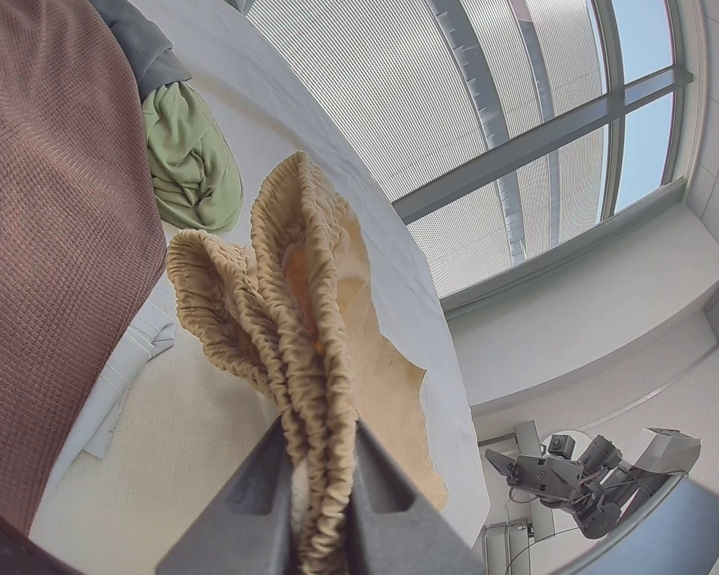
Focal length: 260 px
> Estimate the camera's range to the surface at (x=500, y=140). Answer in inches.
~50.3 inches.
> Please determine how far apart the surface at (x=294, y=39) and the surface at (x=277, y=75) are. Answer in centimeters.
~41.9 centimeters.
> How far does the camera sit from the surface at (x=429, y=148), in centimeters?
~128.6 centimeters.
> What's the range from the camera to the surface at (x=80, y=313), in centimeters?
~7.2 centimeters.
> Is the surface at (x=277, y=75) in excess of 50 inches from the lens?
No.
